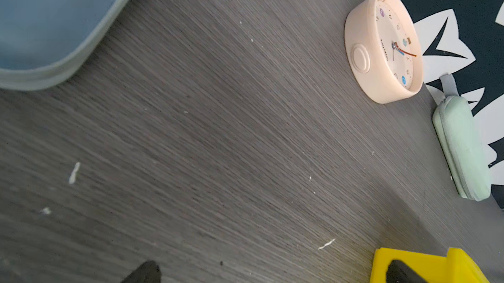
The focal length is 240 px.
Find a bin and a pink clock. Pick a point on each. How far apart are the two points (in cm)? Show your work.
Bin: at (464, 268), depth ≈ 19.5 cm
Pink clock: at (380, 49), depth ≈ 25.1 cm
Gap across the image ≈ 19.6 cm
Depth gap = 25.1 − 19.5 = 5.6 cm
Distance = √(gap across the image² + depth gap²) = √(19.6² + 5.6²) = 20.4 cm
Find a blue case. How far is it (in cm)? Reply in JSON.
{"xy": [16, 6], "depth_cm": 7.9}
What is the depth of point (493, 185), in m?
0.630
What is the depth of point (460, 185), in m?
0.430
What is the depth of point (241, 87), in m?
0.176
